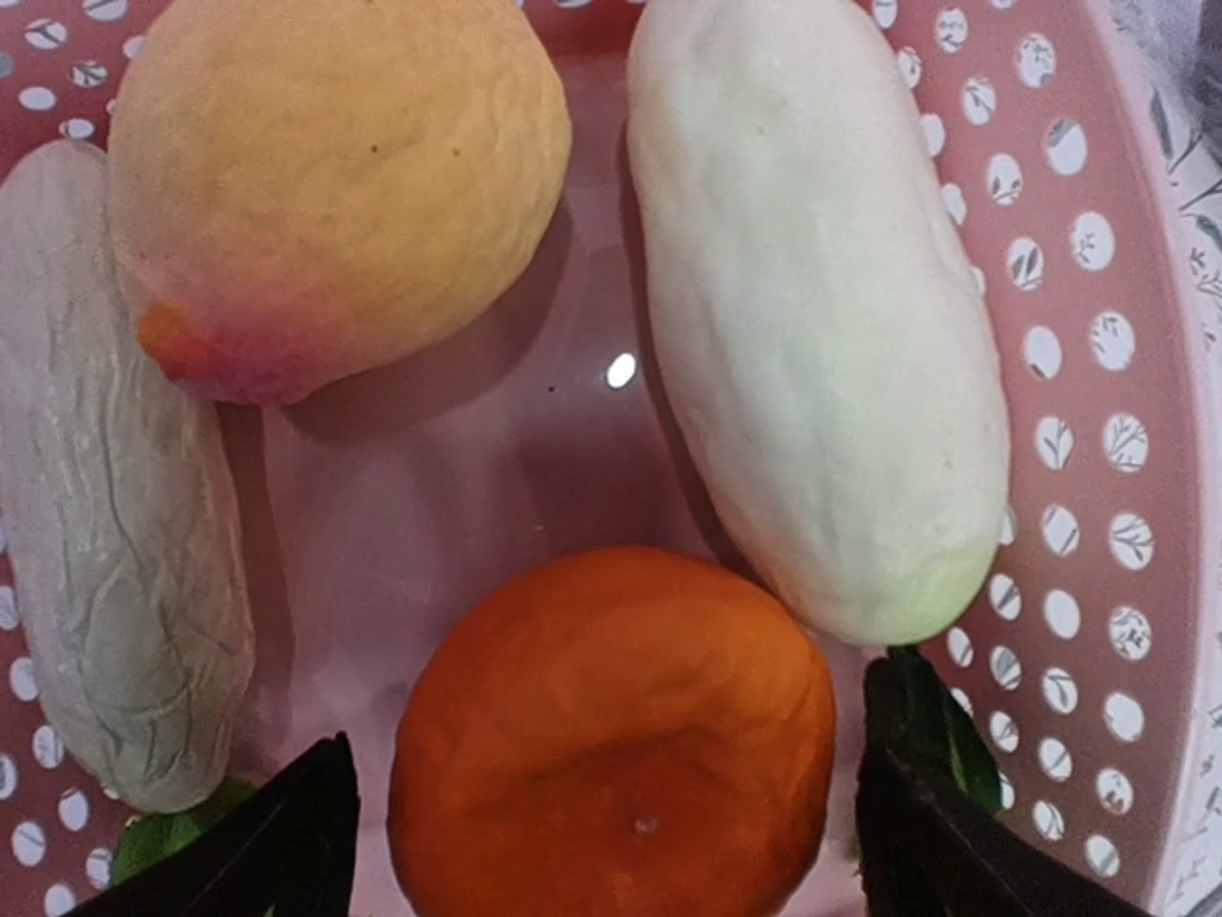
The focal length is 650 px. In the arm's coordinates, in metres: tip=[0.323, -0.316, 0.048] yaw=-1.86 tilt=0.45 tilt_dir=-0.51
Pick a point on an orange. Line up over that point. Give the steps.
Orange: pixel (617, 734)
Going straight down, the gripper lands at: (607, 780)
Offset right in the image ≈ 0.000 m
Offset up in the image ≈ 0.014 m
Image right, in the arm's axes = (cos(yaw), sin(yaw)) = (cos(-1.86), sin(-1.86)) = (-0.285, -0.958)
Image up, in the arm's axes = (-sin(yaw), cos(yaw)) = (0.958, -0.285)
Move = offset right × image right + offset up × image up = 0.000 × (-0.285, -0.958) + 0.014 × (0.958, -0.285) = (0.013, -0.004) m
Target = tip + move = (0.323, -0.316) + (0.013, -0.004) = (0.336, -0.320) m
Distance to move = √(0.013² + (-0.004)²) = 0.014 m
Lined up before moving (within 0.02 m)? 0.014 < 0.02, so yes
